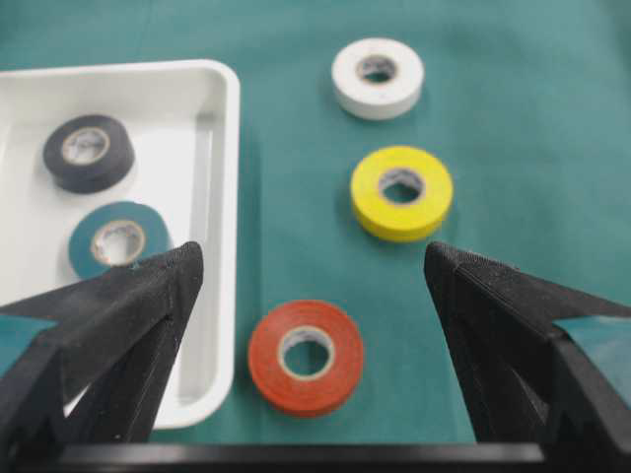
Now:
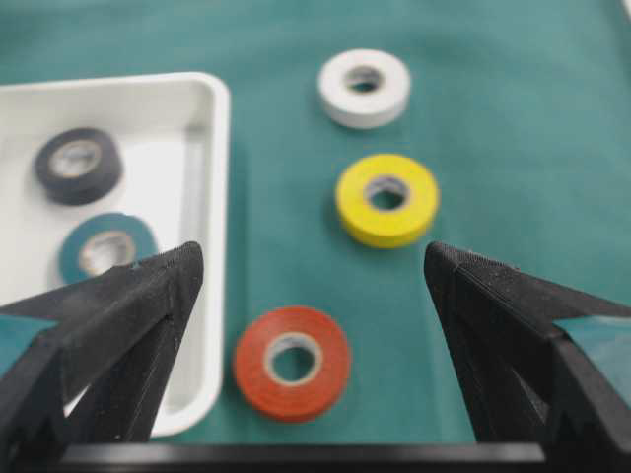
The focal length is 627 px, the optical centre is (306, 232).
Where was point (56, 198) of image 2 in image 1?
[67, 186]
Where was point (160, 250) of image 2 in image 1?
[171, 241]
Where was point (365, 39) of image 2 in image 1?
[379, 29]
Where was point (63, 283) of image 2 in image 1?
[70, 276]
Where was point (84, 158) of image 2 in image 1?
[94, 145]
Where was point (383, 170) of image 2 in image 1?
[397, 163]
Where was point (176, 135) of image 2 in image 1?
[187, 124]
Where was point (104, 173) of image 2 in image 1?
[114, 161]
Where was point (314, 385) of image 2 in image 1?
[327, 380]
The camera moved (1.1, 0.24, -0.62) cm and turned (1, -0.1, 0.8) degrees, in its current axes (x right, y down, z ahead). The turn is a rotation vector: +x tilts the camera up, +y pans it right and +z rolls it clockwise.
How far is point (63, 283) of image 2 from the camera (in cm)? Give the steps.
Same point in image 1: (70, 276)
Lens distortion: small
Without the rotation = (70, 276) rotated by (-1, 0.1, -0.8) degrees = (72, 290)
Parallax in x = 72 - 63 = 9 px, too small to triangulate
Depth by eye ≈ 46.1 cm
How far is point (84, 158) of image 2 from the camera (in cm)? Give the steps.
Same point in image 1: (94, 145)
Lens distortion: small
Without the rotation = (94, 145) rotated by (-1, 0.1, -0.8) degrees = (95, 159)
Parallax in x = 95 - 84 = 11 px
Pixels from centre = 95 - 306 = -211 px
Depth = (focal length · move right - pixels from centre · move ahead) / parallax = (627 · 1.1 - (-211) · (-0.62)) / 11 = (689.7 - 130.82) / 11 = 558.88 / 11 = 50.8 cm
